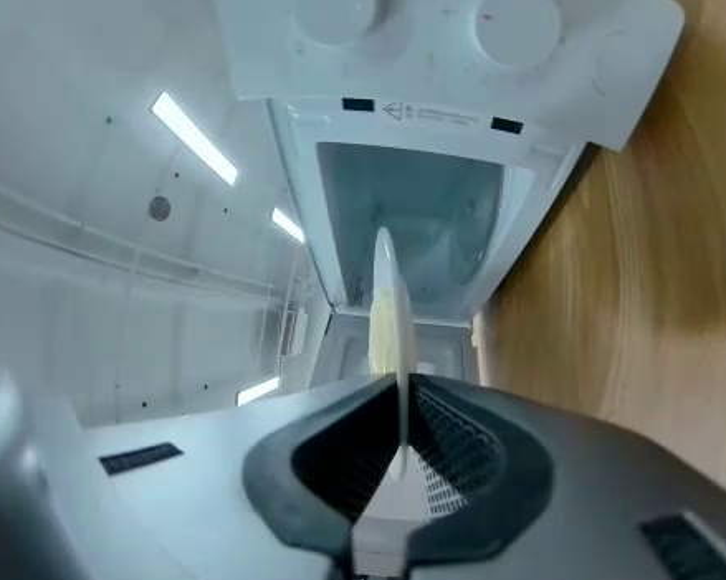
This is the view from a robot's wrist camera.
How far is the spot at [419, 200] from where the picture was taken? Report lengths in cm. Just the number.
49.7
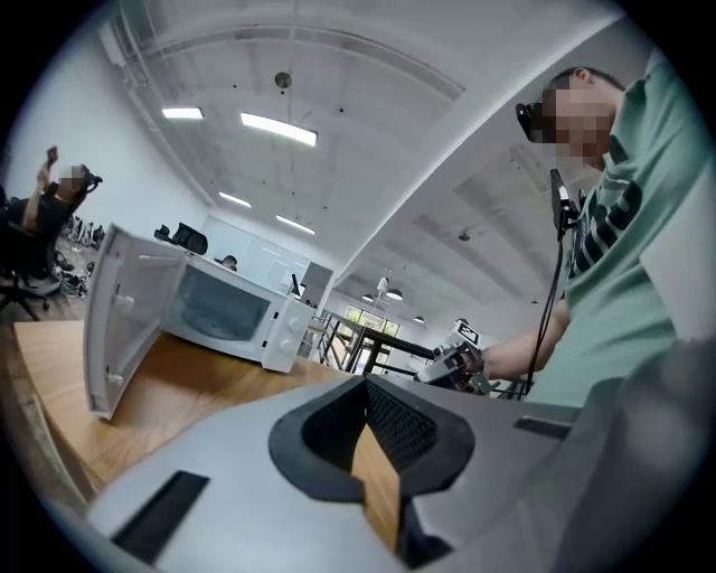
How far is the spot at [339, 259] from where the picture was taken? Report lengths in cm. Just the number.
607.1
